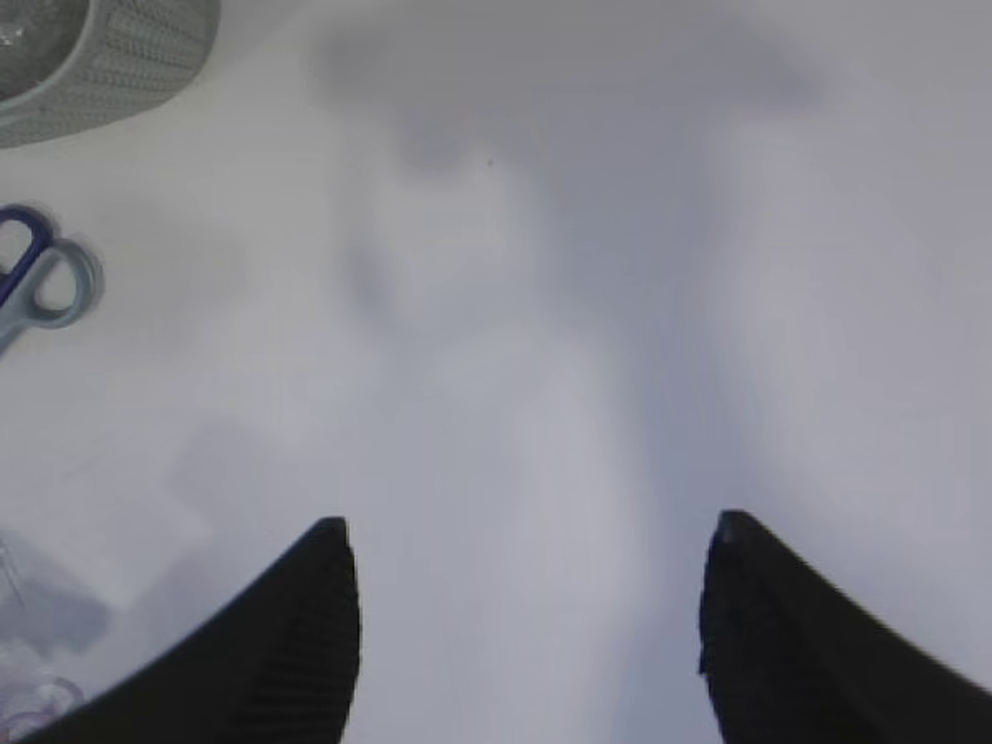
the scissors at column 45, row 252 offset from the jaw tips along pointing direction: 0.214 meters
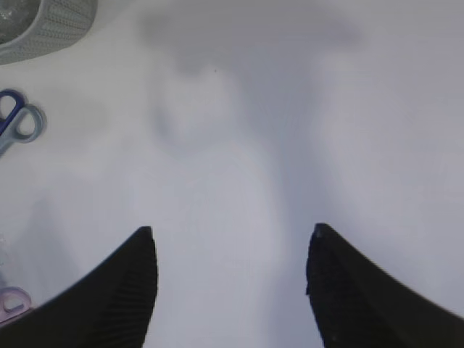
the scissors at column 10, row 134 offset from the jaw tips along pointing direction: 0.209 meters
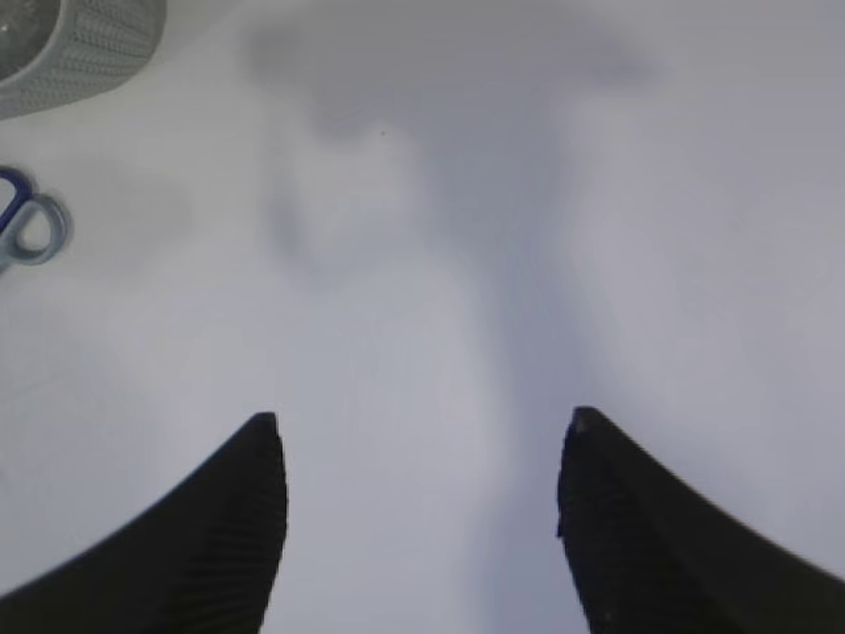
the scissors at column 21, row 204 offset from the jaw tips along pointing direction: 0.212 meters
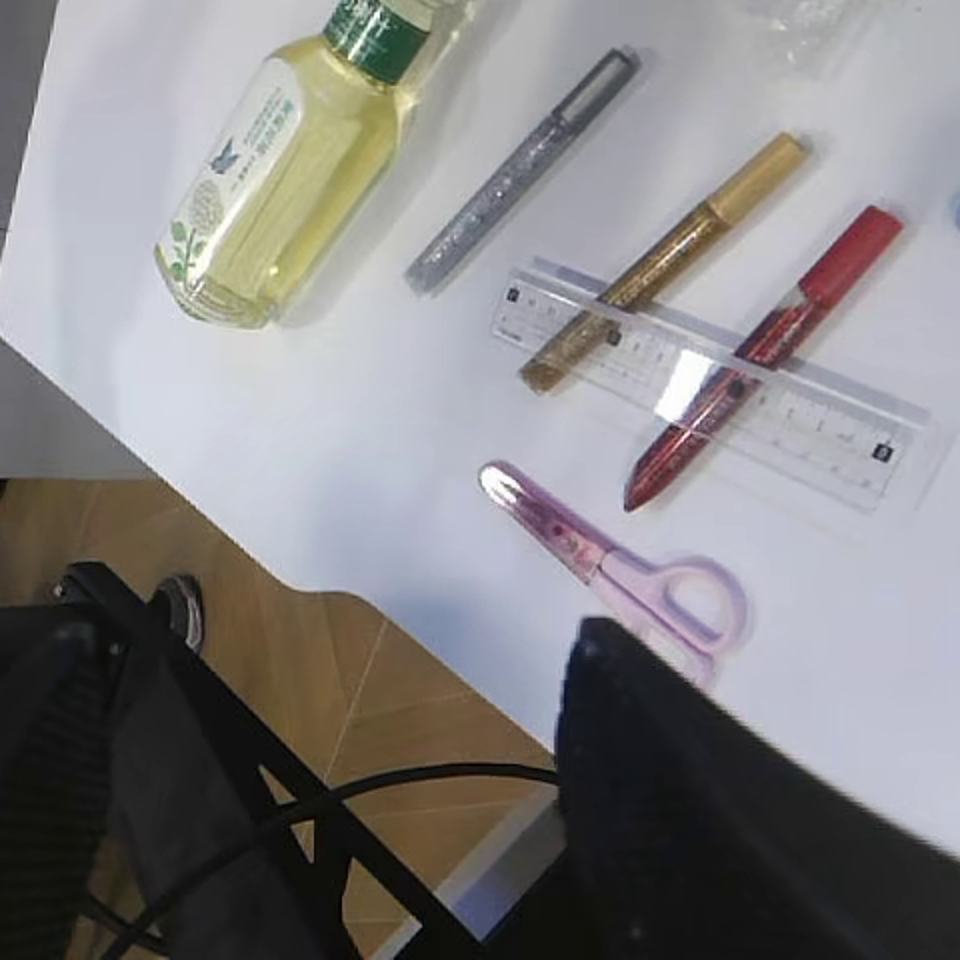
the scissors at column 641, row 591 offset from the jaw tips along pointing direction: 0.214 meters
